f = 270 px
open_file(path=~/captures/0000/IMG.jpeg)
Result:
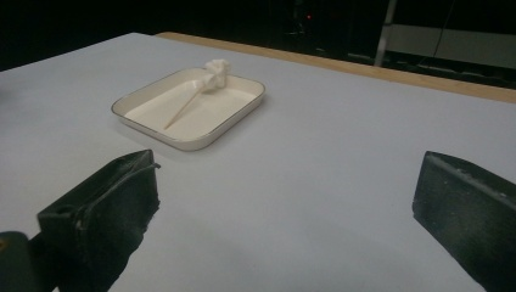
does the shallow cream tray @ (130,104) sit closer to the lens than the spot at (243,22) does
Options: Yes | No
Yes
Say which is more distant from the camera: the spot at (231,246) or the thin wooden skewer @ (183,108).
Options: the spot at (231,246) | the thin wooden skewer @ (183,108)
the thin wooden skewer @ (183,108)
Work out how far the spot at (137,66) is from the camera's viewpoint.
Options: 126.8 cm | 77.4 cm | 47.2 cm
47.2 cm
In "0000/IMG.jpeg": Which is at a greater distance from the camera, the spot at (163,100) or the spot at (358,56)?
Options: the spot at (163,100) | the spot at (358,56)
the spot at (358,56)
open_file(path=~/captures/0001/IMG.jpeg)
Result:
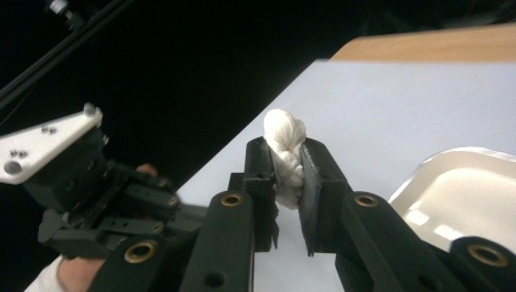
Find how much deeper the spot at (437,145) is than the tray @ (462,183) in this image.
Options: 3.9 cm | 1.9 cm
3.9 cm
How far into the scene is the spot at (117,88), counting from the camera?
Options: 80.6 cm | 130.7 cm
80.6 cm
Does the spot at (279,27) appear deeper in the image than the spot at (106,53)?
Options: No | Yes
Yes
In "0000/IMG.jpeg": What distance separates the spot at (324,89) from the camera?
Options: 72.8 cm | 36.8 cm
36.8 cm
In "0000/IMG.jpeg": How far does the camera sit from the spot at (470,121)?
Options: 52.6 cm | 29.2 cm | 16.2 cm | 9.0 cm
29.2 cm
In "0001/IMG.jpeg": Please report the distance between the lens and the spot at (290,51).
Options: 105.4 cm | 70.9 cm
105.4 cm
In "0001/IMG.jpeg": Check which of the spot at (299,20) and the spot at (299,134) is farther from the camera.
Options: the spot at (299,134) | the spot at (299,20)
the spot at (299,20)
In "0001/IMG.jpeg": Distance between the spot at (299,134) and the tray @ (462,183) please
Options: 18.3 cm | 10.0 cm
18.3 cm
